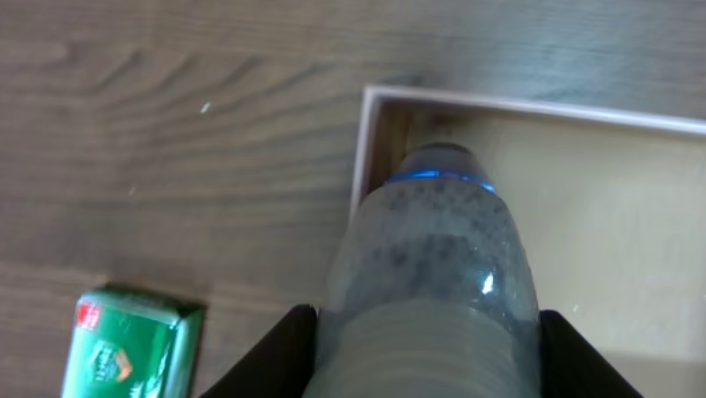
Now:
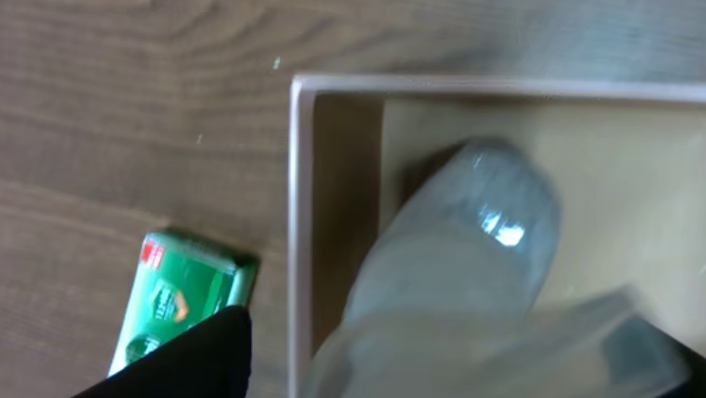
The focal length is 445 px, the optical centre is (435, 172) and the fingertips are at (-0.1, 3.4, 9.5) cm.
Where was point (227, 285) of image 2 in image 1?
[171, 337]
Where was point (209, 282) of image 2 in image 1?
[152, 336]
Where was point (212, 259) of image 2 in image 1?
[153, 312]
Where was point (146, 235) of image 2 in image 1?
[82, 295]
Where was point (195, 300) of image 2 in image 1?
[139, 356]
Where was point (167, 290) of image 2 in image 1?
[107, 350]
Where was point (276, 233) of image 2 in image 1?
[222, 278]
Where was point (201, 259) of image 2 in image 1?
[142, 313]
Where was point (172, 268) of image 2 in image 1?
[111, 326]
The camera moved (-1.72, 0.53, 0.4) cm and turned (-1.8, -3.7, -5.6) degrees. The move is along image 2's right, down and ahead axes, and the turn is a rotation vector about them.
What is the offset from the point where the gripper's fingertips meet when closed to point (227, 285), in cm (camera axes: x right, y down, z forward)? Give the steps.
In image 1: (171, 337)
Lens distortion: small
Corrected for the turn = (171, 337) rotated by (1.8, 3.7, 5.6) degrees = (198, 292)
Shift in x = 198 - 227 = -29 px
Pixels from centre = 198 - 435 = -237 px
Depth = (focal length * move right - pixels from centre * move ahead) / shift = (445 * (-1.72) - (-237) * 0.4) / (-29) = (-765.4 - (-94.8)) / (-29) = -670.6 / (-29) = 23.1 cm
Right of the camera = (x - centre x) * depth / focal length = (227 - 435) * 23.1 / 445 = -10.8 cm
Down from the camera = (y - centre y) * depth / focal length = (285 - 172) * 23.1 / 445 = 5.9 cm
Offset = (right, down, depth) - fingertips = (-10.8, 5.9, 23.1) - (-0.1, 3.4, 9.5) = (-10.7, 2.5, 13.6) cm
Would closing now pinch that exact spot? no
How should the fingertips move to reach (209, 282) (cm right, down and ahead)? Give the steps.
In image 1: (152, 336)
Lens distortion: small
Corrected for the turn = (152, 336) rotated by (1.8, 3.7, 5.6) degrees = (180, 289)
Shift in x = 180 - 209 = -29 px
Pixels from centre = 180 - 435 = -255 px
Depth = (focal length * move right - pixels from centre * move ahead) / shift = (445 * (-1.72) - (-255) * 0.4) / (-29) = (-765.4 - (-102)) / (-29) = -663.4 / (-29) = 22.9 cm
Right of the camera = (x - centre x) * depth / focal length = (209 - 435) * 22.9 / 445 = -11.6 cm
Down from the camera = (y - centre y) * depth / focal length = (282 - 172) * 22.9 / 445 = 5.7 cm
Offset = (right, down, depth) - fingertips = (-11.6, 5.7, 22.9) - (-0.1, 3.4, 9.5) = (-11.5, 2.3, 13.4) cm
Would closing now pinch that exact spot? no
